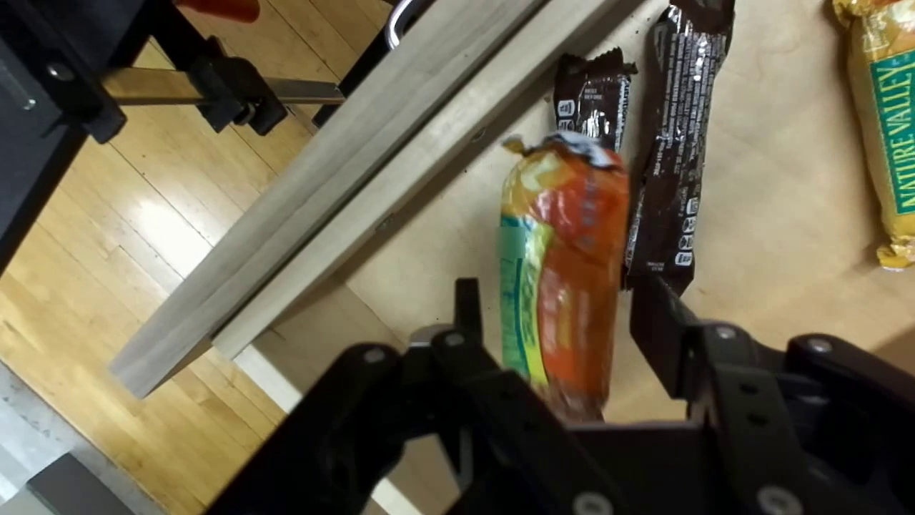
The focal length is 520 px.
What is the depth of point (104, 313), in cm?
124.6
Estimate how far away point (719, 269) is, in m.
0.265
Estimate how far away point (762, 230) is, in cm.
25.6
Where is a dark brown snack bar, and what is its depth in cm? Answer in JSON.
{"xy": [592, 81], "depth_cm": 23.1}
